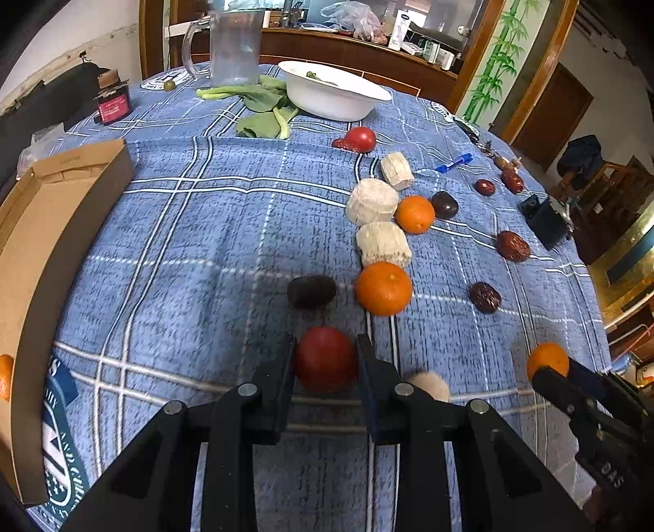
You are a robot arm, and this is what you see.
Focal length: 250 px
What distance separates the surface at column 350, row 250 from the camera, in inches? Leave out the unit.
6.8

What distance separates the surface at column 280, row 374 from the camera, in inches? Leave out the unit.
3.4

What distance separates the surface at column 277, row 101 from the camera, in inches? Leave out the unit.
10.0

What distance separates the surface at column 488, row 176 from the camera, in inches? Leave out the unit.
11.5

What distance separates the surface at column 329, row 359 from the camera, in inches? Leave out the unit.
4.0

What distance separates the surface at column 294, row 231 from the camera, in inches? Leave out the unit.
6.6

